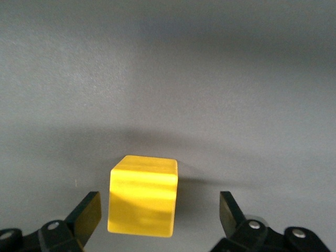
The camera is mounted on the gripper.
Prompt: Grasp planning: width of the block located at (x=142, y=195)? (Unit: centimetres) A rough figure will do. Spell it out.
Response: Five centimetres.

